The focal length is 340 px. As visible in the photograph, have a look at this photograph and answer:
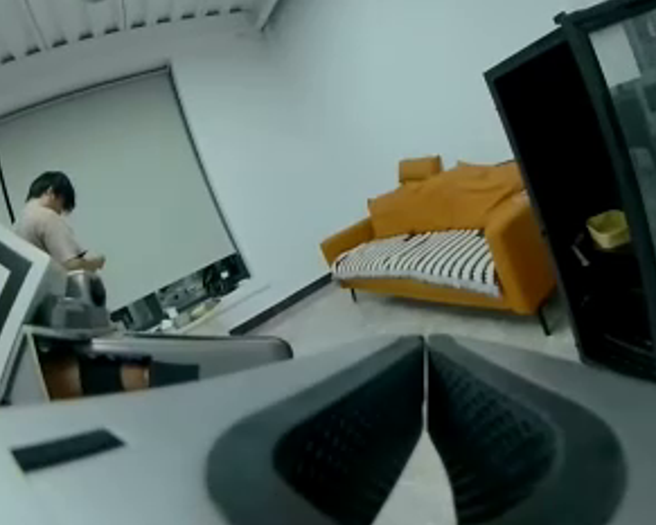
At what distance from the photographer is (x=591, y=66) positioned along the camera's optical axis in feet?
1.30

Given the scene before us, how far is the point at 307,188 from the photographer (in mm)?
3315

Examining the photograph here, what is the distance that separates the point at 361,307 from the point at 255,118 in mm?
2024

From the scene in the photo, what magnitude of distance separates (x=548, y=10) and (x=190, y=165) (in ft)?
9.94

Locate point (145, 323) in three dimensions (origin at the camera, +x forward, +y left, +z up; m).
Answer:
(2.980, 1.556, -0.561)

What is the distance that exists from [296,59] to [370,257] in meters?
2.00

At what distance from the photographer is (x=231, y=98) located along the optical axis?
3.02m

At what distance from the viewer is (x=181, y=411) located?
7.4 centimetres

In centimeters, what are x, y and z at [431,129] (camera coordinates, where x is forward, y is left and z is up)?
(188.5, -61.6, 80.1)

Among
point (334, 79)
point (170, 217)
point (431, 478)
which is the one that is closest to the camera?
point (431, 478)

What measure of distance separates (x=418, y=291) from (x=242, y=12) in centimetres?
323.7

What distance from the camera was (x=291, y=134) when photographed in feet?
10.62

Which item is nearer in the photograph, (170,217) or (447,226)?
(447,226)

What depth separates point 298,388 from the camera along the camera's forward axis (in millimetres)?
82

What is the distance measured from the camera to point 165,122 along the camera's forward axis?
2923 mm

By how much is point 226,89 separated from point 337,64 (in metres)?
1.23

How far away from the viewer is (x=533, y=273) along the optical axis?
1.17 metres

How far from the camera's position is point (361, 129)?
2457 millimetres

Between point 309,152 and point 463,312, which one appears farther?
point 309,152

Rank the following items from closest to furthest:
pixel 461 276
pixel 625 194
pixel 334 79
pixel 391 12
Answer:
pixel 625 194 → pixel 461 276 → pixel 391 12 → pixel 334 79

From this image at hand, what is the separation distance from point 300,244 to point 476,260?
85.58 inches

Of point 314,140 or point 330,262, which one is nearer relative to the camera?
point 330,262

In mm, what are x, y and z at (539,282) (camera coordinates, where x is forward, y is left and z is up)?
(1183, -811, -119)
